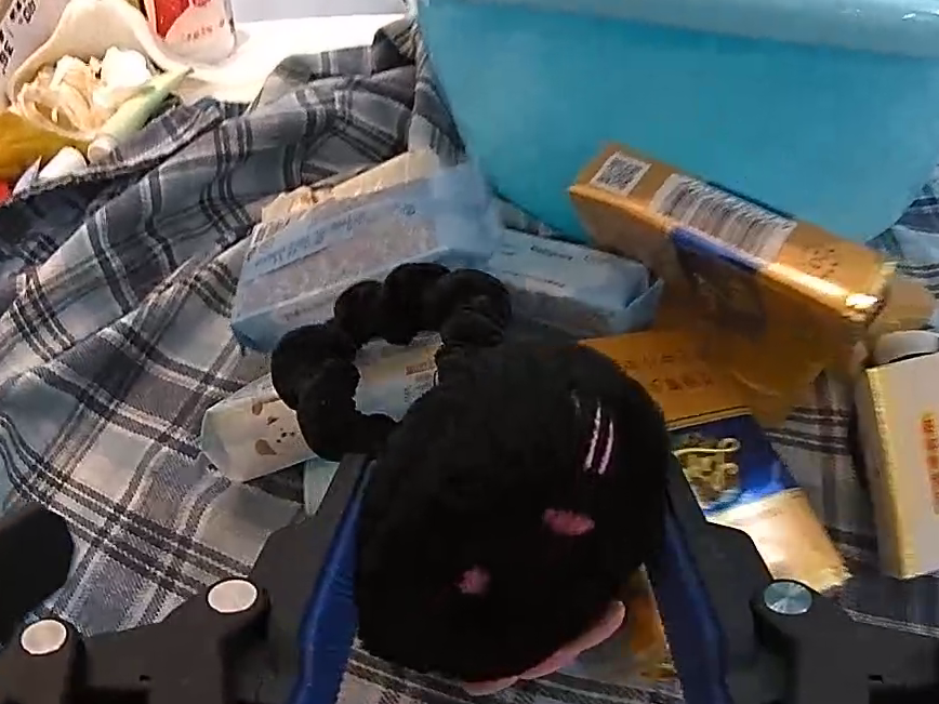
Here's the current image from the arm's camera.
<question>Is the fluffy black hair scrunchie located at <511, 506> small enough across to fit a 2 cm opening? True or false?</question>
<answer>False</answer>
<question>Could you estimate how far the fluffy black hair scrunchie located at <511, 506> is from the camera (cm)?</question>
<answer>9.4 cm</answer>
